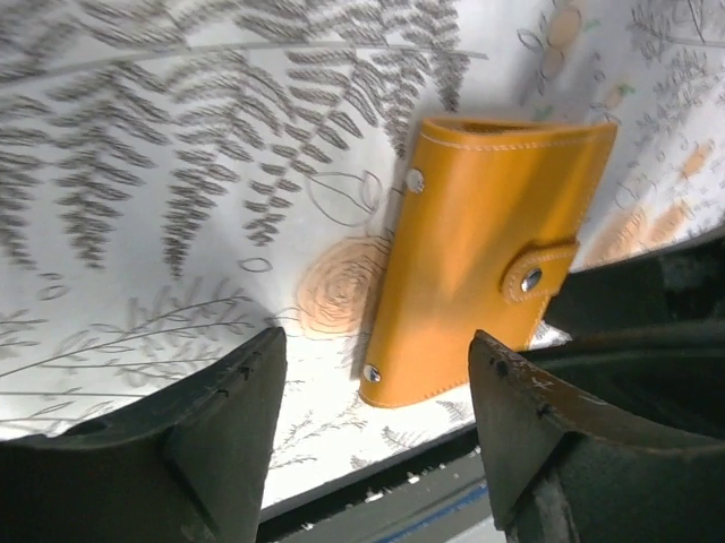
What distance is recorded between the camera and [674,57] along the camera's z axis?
0.560 feet

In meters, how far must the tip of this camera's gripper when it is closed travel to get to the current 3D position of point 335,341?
0.022

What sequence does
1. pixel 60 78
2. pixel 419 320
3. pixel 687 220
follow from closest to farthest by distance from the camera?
pixel 60 78, pixel 419 320, pixel 687 220

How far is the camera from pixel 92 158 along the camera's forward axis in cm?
9.8

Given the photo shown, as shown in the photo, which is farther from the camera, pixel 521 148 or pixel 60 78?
pixel 521 148

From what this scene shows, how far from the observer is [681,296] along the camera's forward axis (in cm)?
17.9

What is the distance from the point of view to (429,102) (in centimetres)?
13.0

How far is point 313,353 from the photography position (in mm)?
166

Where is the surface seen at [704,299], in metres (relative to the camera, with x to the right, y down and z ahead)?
(0.127, 0.010, 0.175)

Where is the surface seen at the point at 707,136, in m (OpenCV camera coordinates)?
(0.158, -0.062, 0.216)

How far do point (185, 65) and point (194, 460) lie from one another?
2.89 inches

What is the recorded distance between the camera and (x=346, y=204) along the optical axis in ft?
0.445

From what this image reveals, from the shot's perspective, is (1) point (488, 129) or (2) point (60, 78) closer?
(2) point (60, 78)

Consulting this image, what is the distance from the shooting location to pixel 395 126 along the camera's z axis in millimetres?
129

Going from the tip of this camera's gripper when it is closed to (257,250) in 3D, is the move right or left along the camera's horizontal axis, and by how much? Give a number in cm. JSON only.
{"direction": "left", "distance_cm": 3.1}

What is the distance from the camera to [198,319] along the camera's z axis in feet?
0.437

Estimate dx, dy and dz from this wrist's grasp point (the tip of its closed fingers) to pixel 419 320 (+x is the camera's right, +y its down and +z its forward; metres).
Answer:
(0.015, -0.004, 0.007)

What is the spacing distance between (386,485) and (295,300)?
16.2 centimetres

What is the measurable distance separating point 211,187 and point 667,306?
170 millimetres

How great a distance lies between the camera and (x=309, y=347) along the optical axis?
0.535 ft

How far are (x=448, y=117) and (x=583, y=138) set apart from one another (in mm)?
44

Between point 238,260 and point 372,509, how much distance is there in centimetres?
19.6

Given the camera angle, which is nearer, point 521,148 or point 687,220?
point 521,148

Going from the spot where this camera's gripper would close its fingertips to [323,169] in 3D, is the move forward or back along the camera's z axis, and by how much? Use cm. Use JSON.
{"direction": "back", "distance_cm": 2.3}

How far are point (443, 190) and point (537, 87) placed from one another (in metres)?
0.049

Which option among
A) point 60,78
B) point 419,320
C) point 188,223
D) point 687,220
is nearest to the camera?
point 60,78

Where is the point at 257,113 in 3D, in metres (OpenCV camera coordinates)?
(-0.023, -0.035, 0.109)
